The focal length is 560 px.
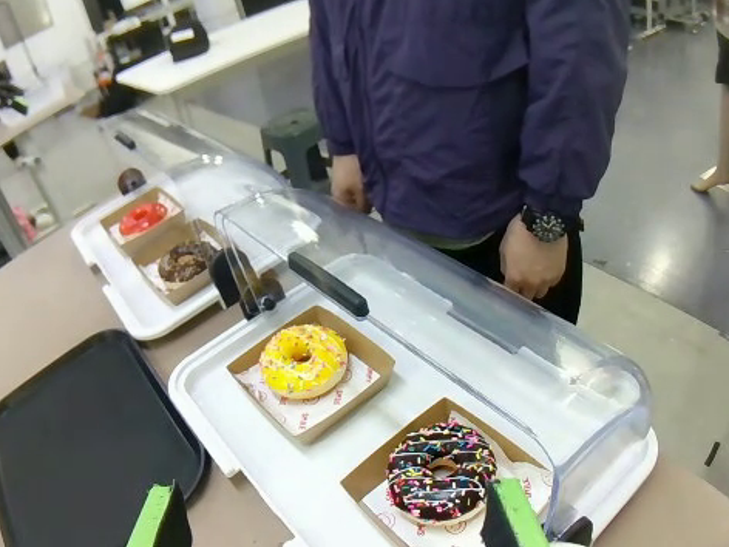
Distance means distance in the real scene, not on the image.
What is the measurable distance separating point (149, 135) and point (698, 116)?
2.986m

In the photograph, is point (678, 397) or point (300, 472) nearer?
point (300, 472)

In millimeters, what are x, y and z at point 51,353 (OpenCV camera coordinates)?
(-469, 111, 744)

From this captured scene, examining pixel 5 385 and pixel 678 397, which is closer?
pixel 5 385

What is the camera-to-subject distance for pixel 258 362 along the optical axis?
0.620 meters

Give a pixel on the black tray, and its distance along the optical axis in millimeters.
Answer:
[79, 447], 589 millimeters

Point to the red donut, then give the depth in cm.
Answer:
(144,215), 92.8 cm

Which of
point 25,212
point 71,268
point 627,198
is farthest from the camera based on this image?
point 25,212

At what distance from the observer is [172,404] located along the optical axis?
2.008ft

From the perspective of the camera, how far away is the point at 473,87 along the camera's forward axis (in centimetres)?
59.6

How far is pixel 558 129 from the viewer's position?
55.8 centimetres

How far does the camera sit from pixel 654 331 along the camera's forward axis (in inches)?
62.74

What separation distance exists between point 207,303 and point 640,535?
576 millimetres

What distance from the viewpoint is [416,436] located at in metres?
0.471

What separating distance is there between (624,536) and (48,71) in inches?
198.52

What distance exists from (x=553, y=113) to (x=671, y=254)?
161.5cm

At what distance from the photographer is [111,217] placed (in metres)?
0.979

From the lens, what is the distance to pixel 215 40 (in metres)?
2.251

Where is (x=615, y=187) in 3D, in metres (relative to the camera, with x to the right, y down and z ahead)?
(1.101, -0.392, 2.289)
